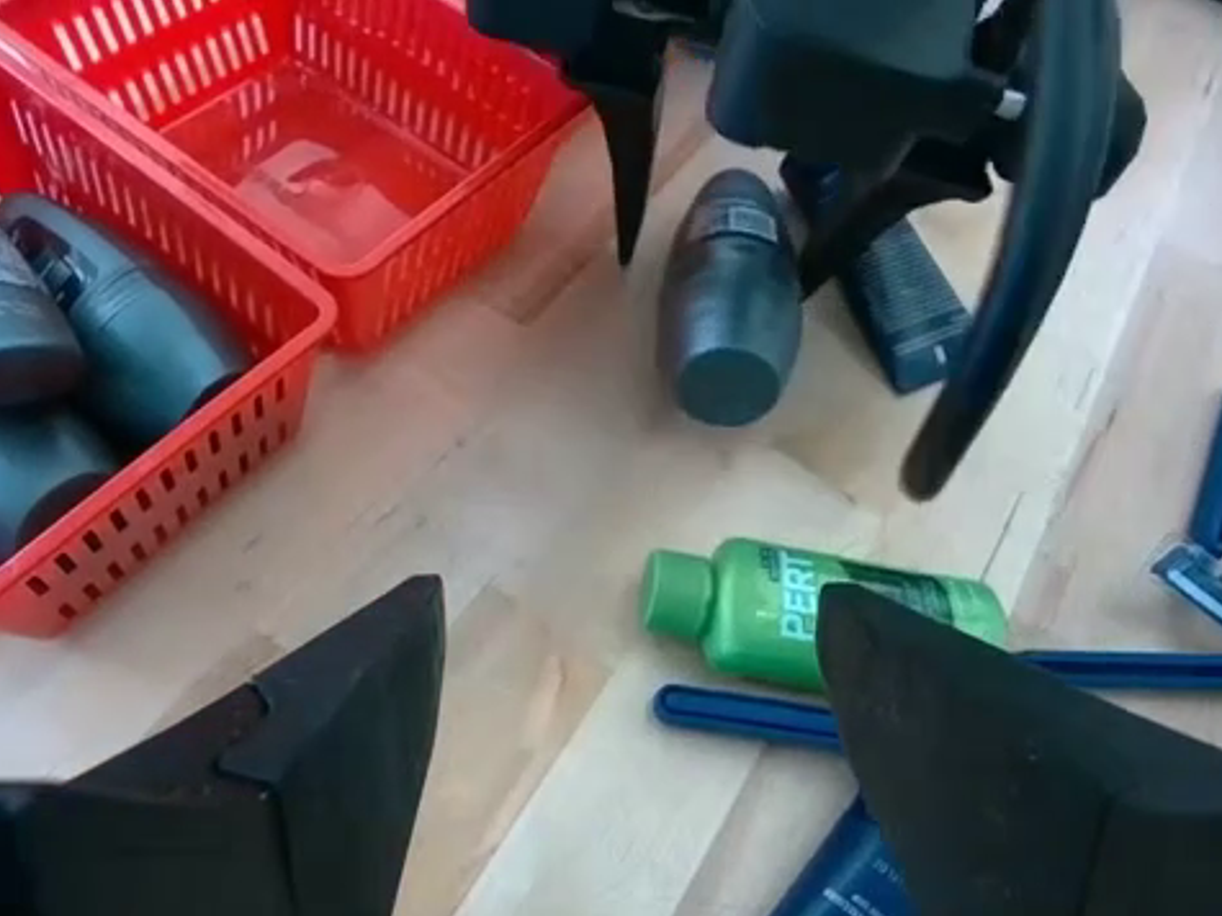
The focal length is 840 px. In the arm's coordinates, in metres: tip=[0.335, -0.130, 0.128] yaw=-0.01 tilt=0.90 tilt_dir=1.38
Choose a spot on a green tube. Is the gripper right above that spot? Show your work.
Green tube: pixel (731, 600)
Going straight down, the gripper lands at: (492, 778)
Gap right in the picture ≈ 0.058 m
Gap up in the picture ≈ 0.042 m
Picture right, in the arm's axes = (cos(yaw), sin(yaw)) = (cos(-0.01), sin(-0.01)) = (1.000, -0.010)
Picture up, in the arm's axes = (-sin(yaw), cos(yaw)) = (0.010, 1.000)
Move = gap right × picture right + gap up × picture up = 0.058 × (1.000, -0.010) + 0.042 × (0.010, 1.000) = (0.058, 0.041) m
New position = tip + move = (0.335, -0.130) + (0.058, 0.041) = (0.393, -0.089) m
Length of the move = √(0.058² + 0.041²) = 0.071 m
Lined up (within 0.02 m)? 0.071 ≥ 0.02, so no
